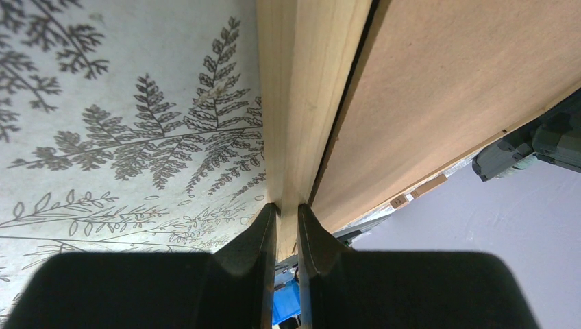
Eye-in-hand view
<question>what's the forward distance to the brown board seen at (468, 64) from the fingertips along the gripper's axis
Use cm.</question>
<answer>The brown board seen at (468, 64): 2.9 centimeters.</answer>
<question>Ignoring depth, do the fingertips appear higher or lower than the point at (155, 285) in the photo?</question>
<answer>In the photo, the fingertips appear higher than the point at (155, 285).</answer>
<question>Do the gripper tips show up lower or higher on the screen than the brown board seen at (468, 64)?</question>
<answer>The gripper tips are lower in the shot.</answer>
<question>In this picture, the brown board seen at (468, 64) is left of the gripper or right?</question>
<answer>Pretty sure it's right.</answer>
